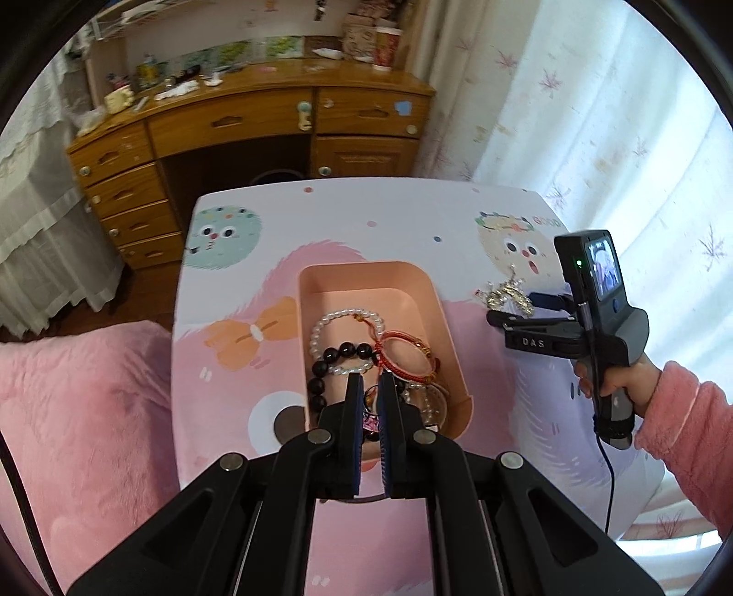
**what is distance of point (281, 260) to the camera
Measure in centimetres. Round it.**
~31 centimetres

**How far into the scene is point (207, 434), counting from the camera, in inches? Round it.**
~8 inches

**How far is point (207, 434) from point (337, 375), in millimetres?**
~136 millimetres

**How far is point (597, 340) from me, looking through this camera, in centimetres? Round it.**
~17 centimetres

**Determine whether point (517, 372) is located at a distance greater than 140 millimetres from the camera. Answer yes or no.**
Yes

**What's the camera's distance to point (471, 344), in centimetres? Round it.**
~29 centimetres

